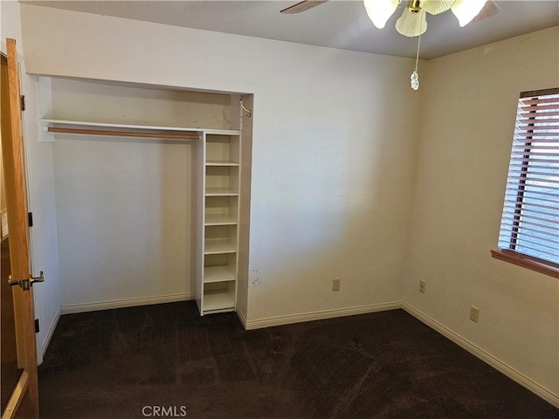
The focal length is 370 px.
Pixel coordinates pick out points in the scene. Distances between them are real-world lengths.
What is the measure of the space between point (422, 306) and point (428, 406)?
52.5 inches

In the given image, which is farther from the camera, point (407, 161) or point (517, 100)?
point (407, 161)

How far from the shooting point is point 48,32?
2.47 m

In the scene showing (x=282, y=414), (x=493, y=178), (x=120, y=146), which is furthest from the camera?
(x=120, y=146)

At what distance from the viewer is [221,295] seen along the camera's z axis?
378 centimetres

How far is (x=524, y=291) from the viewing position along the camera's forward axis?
8.70 feet

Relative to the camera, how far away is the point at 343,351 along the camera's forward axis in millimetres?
3016

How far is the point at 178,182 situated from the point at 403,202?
7.38 feet

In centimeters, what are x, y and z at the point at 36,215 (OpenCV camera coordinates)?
(-172, 4, 261)

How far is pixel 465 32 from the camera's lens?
2.62 m

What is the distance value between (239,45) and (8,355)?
284 cm

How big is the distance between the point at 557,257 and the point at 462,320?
977mm

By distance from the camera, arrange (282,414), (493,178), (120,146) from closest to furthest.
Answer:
1. (282,414)
2. (493,178)
3. (120,146)

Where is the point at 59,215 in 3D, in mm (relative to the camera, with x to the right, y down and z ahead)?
(-1963, 51, 3293)

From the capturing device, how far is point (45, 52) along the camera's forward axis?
2.49 meters

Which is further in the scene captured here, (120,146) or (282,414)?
(120,146)

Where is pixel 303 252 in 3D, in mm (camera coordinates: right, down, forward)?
(223, 401, 3416)

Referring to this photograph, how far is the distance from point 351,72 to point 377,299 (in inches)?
88.4

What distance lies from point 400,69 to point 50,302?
366cm

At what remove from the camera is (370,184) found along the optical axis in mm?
3537

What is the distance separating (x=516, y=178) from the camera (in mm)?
2719

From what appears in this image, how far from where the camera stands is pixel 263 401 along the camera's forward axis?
7.88 ft

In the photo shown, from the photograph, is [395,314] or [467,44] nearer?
[467,44]
